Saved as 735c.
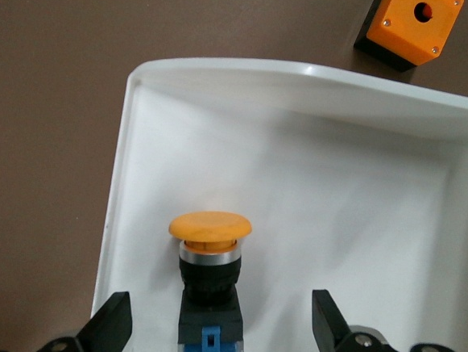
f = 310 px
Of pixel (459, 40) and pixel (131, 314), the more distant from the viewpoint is pixel (459, 40).
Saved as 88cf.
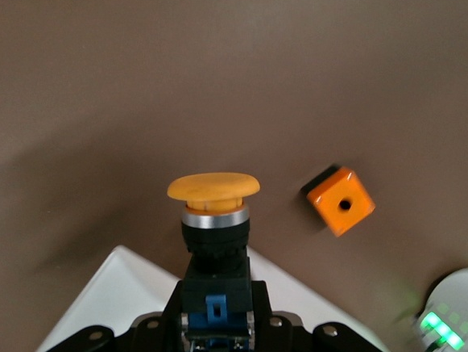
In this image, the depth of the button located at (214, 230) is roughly 13.0 centimeters.
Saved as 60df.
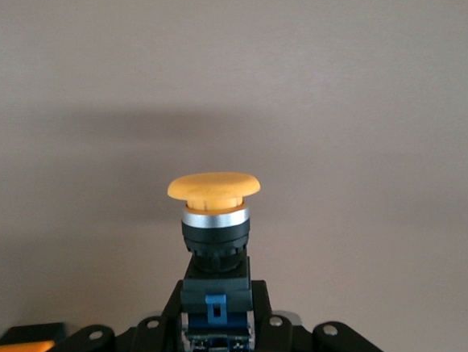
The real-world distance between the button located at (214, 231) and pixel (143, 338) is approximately 4.6 centimeters.
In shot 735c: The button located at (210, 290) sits 14.2 centimeters from the camera.
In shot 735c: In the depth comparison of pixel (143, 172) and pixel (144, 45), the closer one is pixel (143, 172).
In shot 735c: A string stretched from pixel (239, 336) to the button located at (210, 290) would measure 2.5 centimeters.
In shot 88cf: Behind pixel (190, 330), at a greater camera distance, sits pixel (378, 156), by 39.5 centimeters.
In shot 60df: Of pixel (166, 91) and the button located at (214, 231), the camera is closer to the button located at (214, 231).
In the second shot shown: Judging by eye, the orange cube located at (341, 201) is 48.5 centimeters from the camera.
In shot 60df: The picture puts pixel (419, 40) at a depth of 30.8 centimeters.
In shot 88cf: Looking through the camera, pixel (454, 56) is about 49.7 centimeters away.
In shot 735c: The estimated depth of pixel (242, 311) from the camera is 17.7 centimeters.
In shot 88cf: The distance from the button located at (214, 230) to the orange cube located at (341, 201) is 39.7 centimeters.
